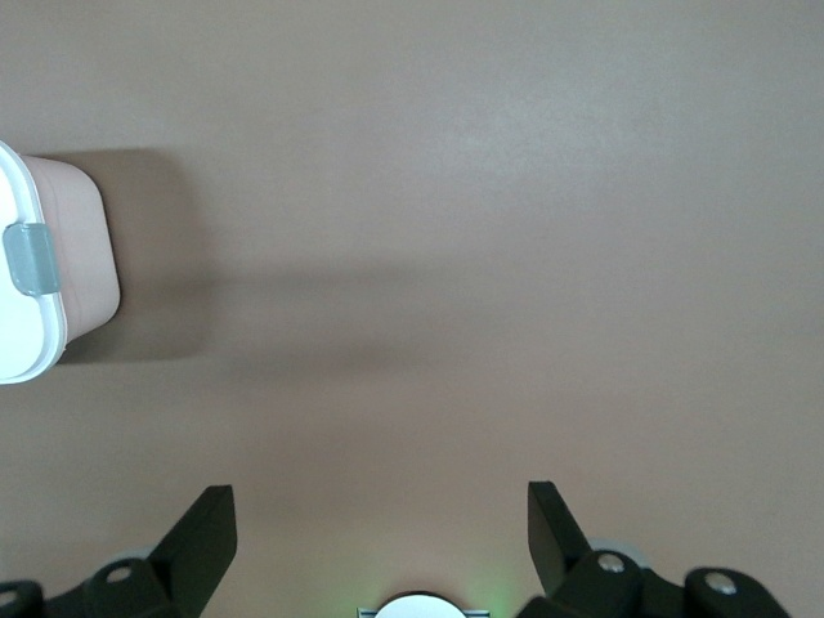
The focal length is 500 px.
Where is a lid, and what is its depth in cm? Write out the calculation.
Position in the image: (32, 316)
Edge pixels: (33, 179), (33, 377)
Size in the image = 377 - 179 = 198 px
Real size: about 19.1 cm
Depth = focal length * real size / size in the image = 500 * 19.1 / 198 = 48.2 cm
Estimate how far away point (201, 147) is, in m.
0.567
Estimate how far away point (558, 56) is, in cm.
52.2
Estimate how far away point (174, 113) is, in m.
0.560
